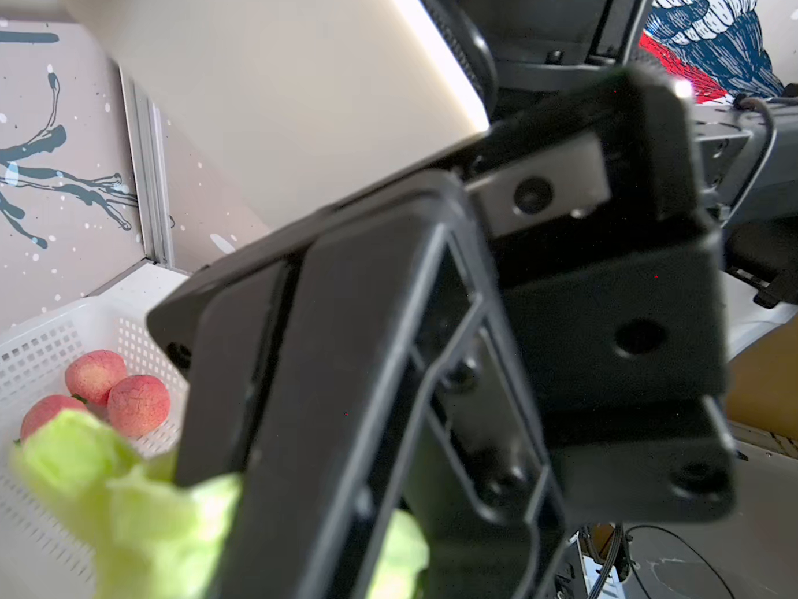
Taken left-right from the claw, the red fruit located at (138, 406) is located 0.244 m to the left.
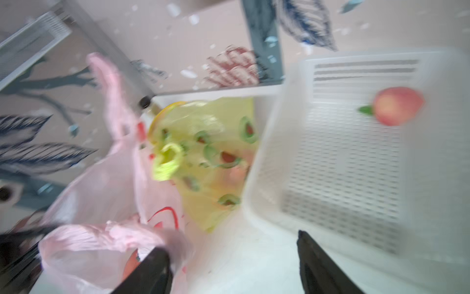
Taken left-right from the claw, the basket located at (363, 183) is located 0.228 m to the right.
